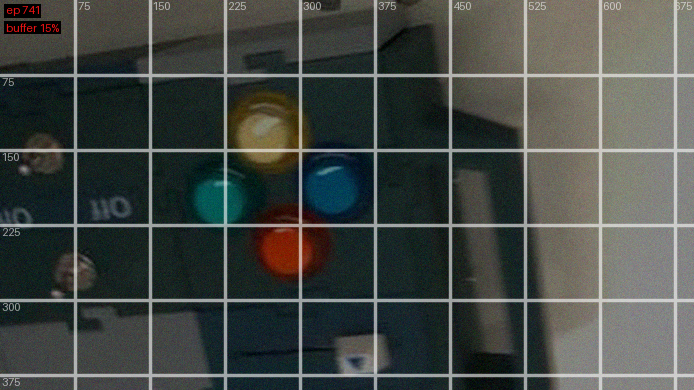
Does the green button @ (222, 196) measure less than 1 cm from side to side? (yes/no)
no

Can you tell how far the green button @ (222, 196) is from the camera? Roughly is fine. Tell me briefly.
Around 32 cm.

